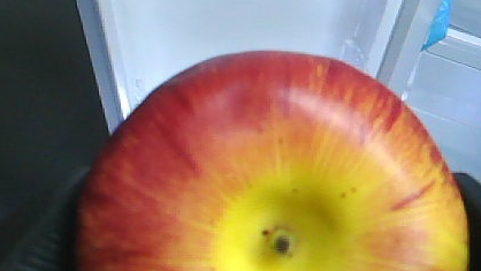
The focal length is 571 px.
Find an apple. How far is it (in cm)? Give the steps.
Position in the image: (274, 204)
Edge pixels: (79, 207), (462, 207)
Size in the image = 462 − 79 = 383 px
Actual size ≈ 6.5 cm
Depth = focal length × actual size / size in the image = 571 × 6.5 / 383 = 9.7 cm
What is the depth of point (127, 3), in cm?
53.6
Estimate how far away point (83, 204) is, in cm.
9.7
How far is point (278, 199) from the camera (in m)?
0.095
